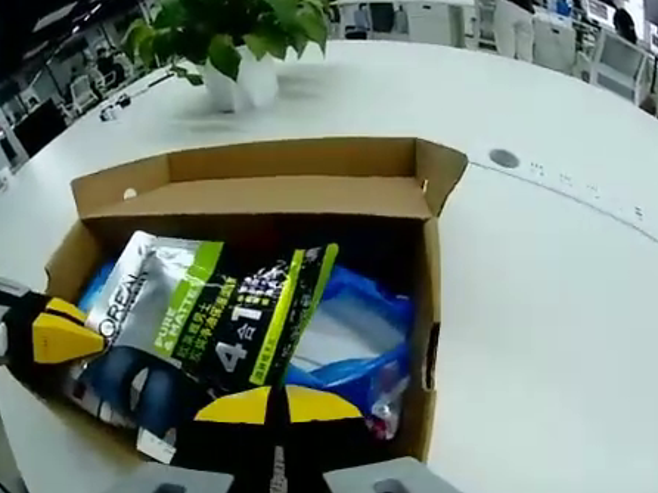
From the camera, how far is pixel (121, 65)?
approximately 393.3 cm
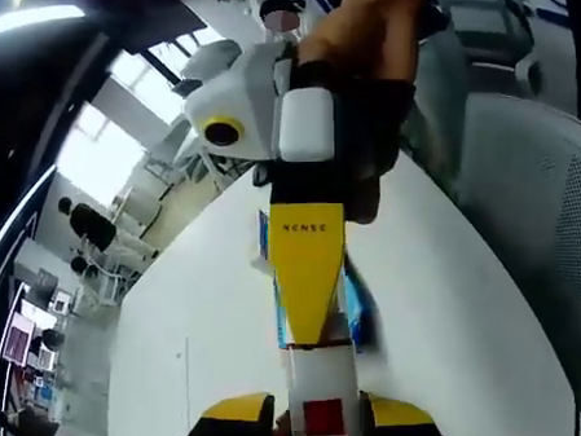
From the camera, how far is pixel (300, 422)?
approximately 7.9 cm
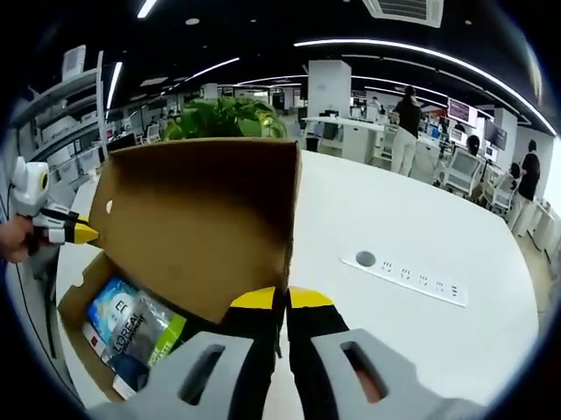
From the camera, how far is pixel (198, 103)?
approximately 36.5 cm
